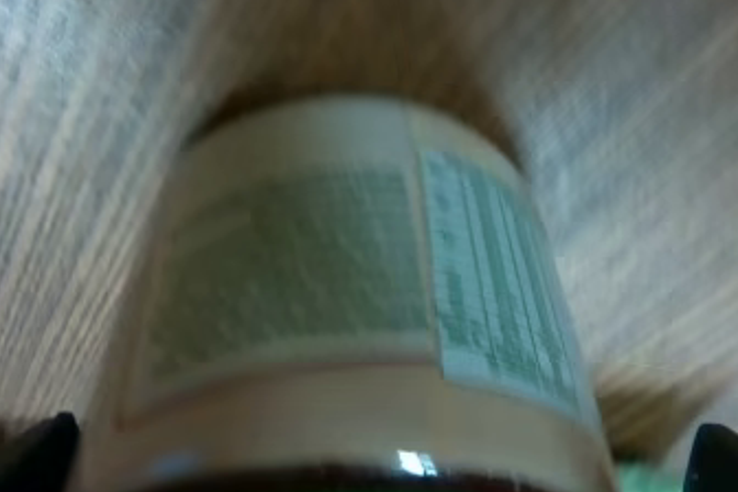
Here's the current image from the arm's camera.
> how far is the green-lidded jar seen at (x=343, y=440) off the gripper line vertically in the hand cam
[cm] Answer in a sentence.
To bring the jaws onto the green-lidded jar seen at (x=343, y=440) vertically in the wrist view, the gripper should travel 2.5 centimetres up.
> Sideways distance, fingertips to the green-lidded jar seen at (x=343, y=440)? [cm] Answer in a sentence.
Laterally, the green-lidded jar seen at (x=343, y=440) lies away from the gripper tips by 0.3 centimetres to the left.
